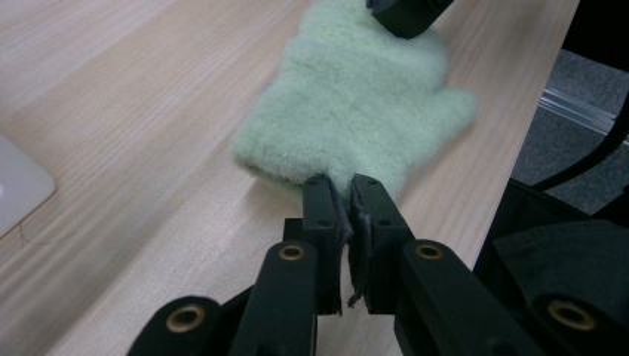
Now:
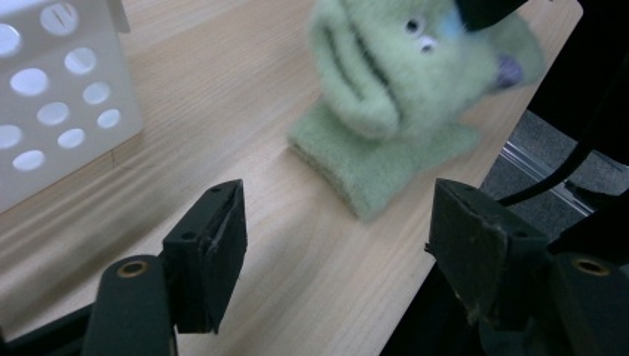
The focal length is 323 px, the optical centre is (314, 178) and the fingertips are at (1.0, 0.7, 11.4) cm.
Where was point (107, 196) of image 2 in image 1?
[15, 287]
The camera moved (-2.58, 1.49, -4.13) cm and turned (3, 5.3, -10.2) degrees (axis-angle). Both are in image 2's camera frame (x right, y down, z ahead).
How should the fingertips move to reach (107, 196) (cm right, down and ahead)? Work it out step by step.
Match in image 1: (15, 287)
Lens distortion: small
Without the rotation = (15, 287) rotated by (-3, -5.3, 10.2) degrees = (-70, 254)
Shift in x = -70 − 107 = -177 px
Pixels from centre = -70 − 314 = -384 px
Depth = (focal length × move right − pixels from centre × move ahead) ÷ shift = (323 × (-2.58) − (-384) × (-4.13)) ÷ (-177) = (-833.34 − 1585.92) ÷ (-177) = -2419.26 ÷ (-177) = 13.7 cm
Right of the camera = (x − centre x) × depth ÷ focal length = (107 − 314) × 13.7 ÷ 323 = -8.8 cm
Down from the camera = (y − centre y) × depth ÷ focal length = (196 − 178) × 13.7 ÷ 323 = 0.8 cm
From the fingertips = (right, down, depth) − fingertips = (-8.8, 0.8, 13.7) − (1.0, 0.7, 11.4) = (-9.8, 0.1, 2.3) cm
Between the fingers? no
